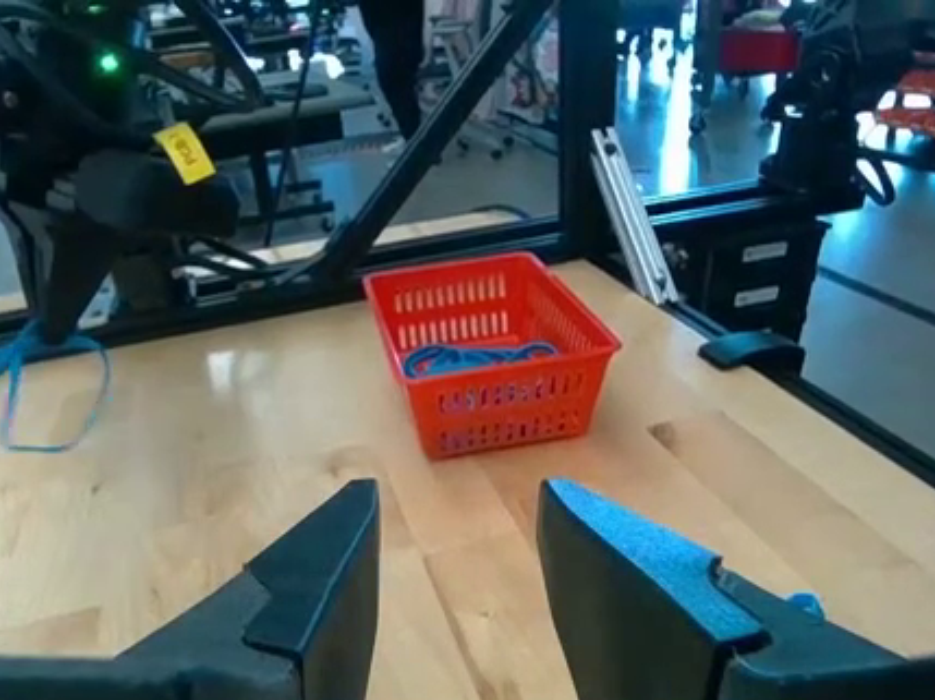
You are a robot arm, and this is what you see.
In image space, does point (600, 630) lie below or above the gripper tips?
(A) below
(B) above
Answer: (A) below
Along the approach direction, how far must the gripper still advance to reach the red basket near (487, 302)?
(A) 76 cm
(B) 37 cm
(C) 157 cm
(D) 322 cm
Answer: (B) 37 cm
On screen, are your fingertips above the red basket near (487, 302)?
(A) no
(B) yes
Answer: (A) no
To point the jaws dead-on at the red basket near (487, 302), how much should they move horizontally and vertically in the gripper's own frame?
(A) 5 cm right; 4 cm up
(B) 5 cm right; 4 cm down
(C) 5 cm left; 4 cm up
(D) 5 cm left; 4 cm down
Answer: (B) 5 cm right; 4 cm down
